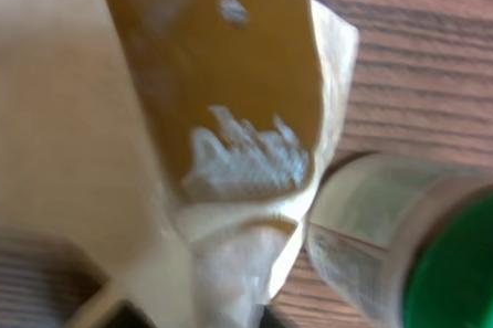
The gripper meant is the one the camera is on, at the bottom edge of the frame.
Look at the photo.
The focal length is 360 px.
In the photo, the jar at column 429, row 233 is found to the right of the gripper.
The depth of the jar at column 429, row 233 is 10.1 centimetres.
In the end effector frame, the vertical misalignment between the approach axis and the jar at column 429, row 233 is 1.8 centimetres up.
